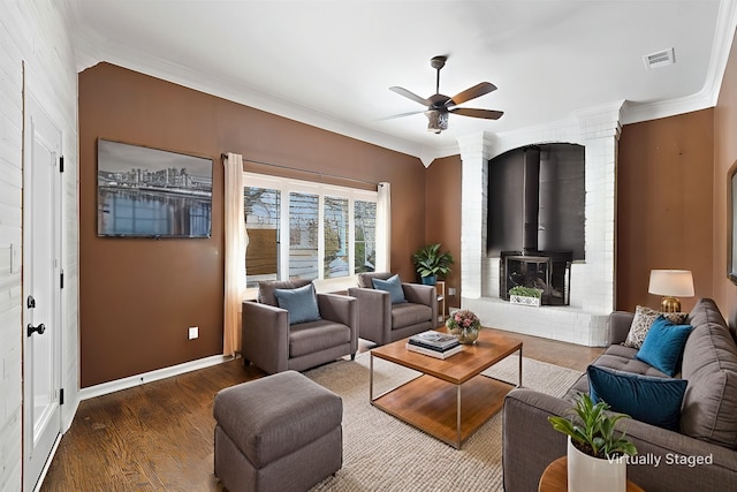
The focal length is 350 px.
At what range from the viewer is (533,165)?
531cm

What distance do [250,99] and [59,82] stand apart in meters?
1.96

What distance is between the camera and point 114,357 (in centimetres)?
312

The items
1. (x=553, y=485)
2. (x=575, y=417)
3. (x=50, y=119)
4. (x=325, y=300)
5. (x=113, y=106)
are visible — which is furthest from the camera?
(x=325, y=300)

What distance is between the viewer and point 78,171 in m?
2.92

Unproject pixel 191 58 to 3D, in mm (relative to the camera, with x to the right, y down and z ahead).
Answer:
(-1674, -1778, 3324)

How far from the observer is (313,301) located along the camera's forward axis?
3959mm

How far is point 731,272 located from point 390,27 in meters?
3.16

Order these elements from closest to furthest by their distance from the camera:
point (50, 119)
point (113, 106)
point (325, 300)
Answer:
point (50, 119) → point (113, 106) → point (325, 300)

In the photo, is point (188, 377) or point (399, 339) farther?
point (399, 339)

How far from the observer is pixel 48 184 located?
2.28 meters

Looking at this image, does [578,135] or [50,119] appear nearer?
[50,119]

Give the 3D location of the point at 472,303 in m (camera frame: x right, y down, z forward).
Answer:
(1.68, 0.93, 5.67)

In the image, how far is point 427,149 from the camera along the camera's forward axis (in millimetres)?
6461

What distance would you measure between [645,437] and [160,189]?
3871 millimetres

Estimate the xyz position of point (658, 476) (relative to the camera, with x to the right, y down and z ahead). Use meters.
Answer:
(1.02, 0.81, 1.23)

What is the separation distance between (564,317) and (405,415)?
314cm

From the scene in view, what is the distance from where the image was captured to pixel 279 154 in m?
4.38

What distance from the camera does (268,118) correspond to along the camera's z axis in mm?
4273

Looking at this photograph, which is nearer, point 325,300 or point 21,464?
point 21,464

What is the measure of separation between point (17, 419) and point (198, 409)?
54.0 inches

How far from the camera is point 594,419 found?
3.83 feet

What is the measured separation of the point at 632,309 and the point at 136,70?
626cm
